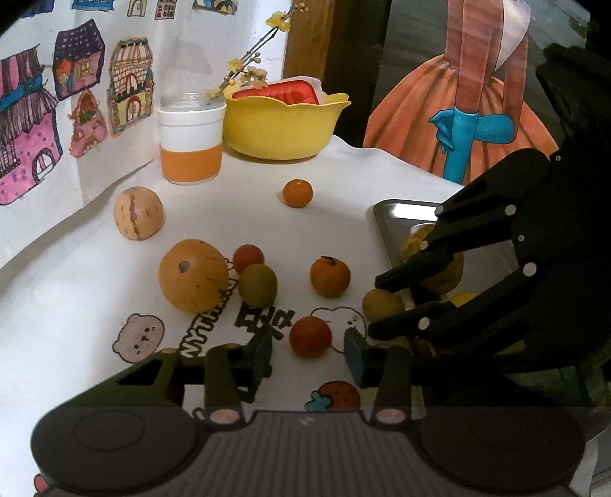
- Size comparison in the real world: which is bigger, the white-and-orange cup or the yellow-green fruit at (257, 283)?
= white-and-orange cup
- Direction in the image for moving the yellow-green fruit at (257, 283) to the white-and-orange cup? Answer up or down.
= up
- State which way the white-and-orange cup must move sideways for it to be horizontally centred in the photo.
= right
